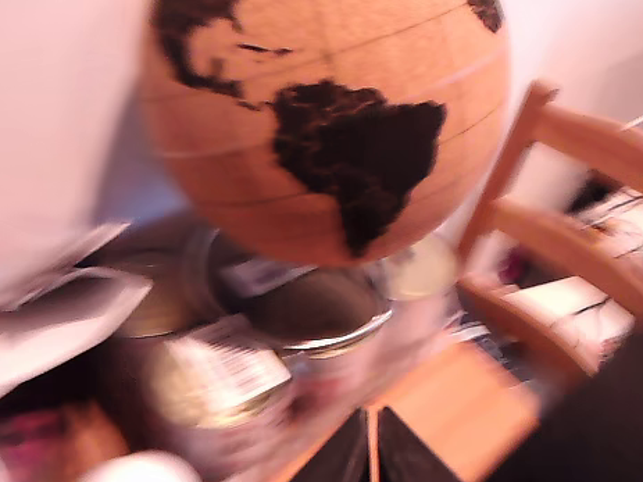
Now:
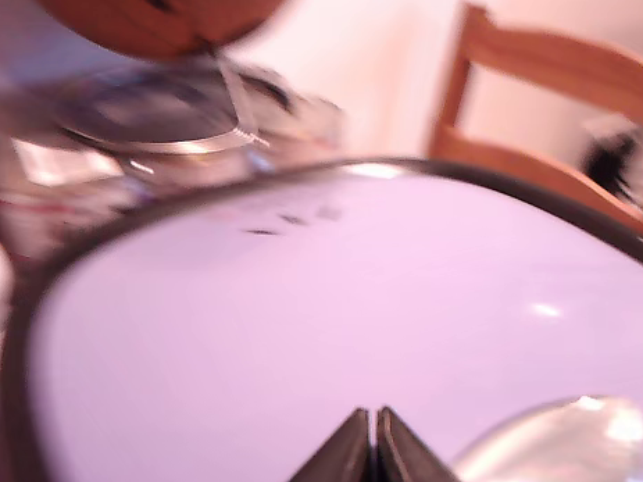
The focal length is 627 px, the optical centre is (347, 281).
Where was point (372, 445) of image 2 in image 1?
on the gripper
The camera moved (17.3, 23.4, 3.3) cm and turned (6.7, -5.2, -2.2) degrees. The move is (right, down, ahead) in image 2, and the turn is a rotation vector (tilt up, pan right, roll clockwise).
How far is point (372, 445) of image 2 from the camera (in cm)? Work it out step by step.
Match in image 1: it moves with the camera, so can't triangulate
Estimated depth ~ 11.7 cm
